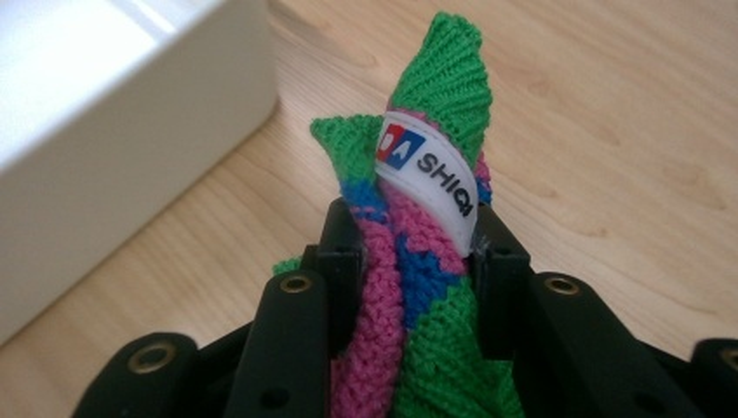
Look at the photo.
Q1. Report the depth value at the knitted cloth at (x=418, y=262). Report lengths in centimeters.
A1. about 8.0 cm

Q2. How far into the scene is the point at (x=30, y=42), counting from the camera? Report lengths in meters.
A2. about 0.225 m

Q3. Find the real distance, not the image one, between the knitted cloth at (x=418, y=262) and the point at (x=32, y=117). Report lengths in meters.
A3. about 0.244 m

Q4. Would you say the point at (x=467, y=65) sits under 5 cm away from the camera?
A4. no

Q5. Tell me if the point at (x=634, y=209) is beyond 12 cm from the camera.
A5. yes

